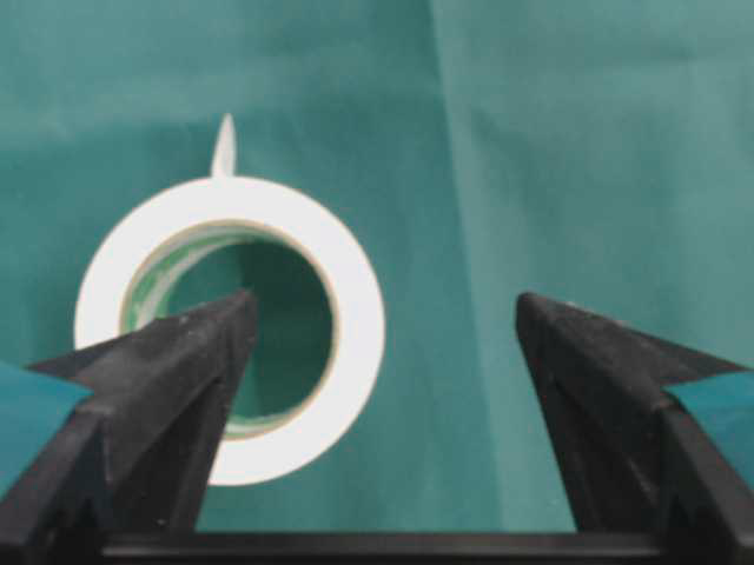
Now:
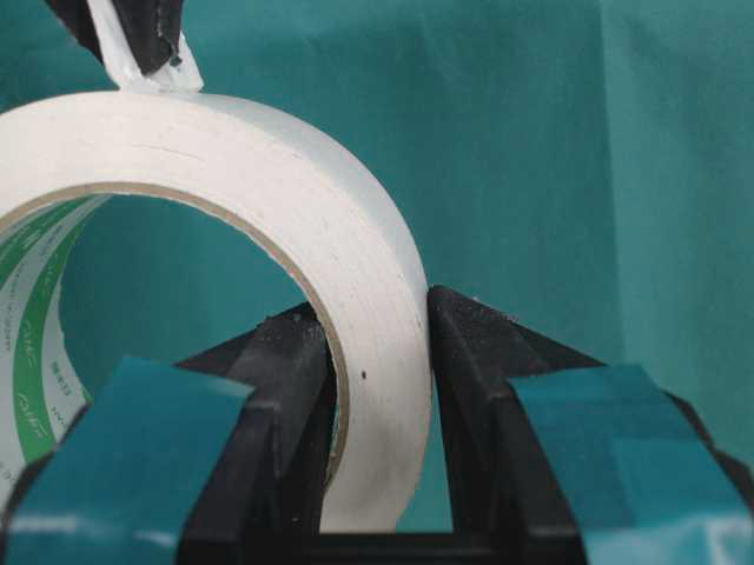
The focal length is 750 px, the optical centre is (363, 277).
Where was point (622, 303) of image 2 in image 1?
[497, 344]
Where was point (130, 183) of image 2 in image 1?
out of view
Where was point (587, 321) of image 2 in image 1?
[464, 364]
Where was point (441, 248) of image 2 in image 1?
[316, 291]
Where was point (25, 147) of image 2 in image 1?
out of view
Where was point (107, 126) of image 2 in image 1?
out of view
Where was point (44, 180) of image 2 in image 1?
out of view
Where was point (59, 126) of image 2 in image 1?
out of view
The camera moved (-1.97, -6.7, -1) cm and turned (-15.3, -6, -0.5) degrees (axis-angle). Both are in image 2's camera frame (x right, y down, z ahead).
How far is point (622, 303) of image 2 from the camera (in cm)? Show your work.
Same point in image 1: (497, 344)
Lens distortion: small
Corrected for the turn = (497, 344) rotated by (15.3, 6, 0.5) degrees = (583, 143)
Shift in y = 143 - 303 = -160 px
Pixels from centre = 143 - 277 = -134 px
Depth = (focal length * move down - pixels from centre * move ahead) / shift = (750 * (-6.7) - (-134) * (-1)) / (-160) = (-5025 - 134) / (-160) = -5159 / (-160) = 32.2 cm
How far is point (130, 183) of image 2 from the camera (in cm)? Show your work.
Same point in image 1: out of view, so can't triangulate
Depth by eye ~ 12.2 cm
